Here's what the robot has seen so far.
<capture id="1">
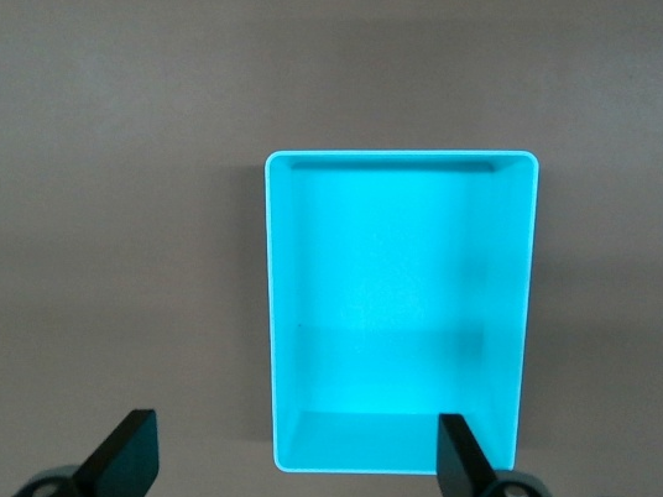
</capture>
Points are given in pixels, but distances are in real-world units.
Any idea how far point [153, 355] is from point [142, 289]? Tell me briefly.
Roughly 0.08 m.
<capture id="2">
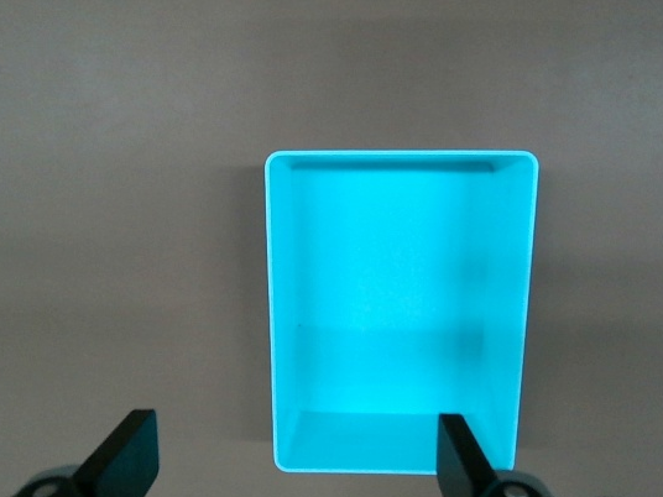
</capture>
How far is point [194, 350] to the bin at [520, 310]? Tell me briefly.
Around 0.37 m.
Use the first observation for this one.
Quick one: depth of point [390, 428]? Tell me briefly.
Close to 0.54 m.
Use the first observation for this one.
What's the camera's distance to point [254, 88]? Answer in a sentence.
It's roughly 0.51 m from the lens.
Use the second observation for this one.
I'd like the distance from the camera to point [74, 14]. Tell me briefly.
Approximately 0.50 m.
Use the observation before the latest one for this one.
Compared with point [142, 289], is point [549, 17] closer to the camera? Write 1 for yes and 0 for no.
1
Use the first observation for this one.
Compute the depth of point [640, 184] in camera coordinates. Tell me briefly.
Maybe 0.51 m.
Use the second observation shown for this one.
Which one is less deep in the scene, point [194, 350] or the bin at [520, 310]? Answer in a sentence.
The bin at [520, 310] is in front.
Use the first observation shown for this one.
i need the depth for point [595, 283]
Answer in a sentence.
It's about 0.53 m away.
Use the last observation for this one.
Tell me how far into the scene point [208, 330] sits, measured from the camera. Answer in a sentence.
It's about 0.56 m away.
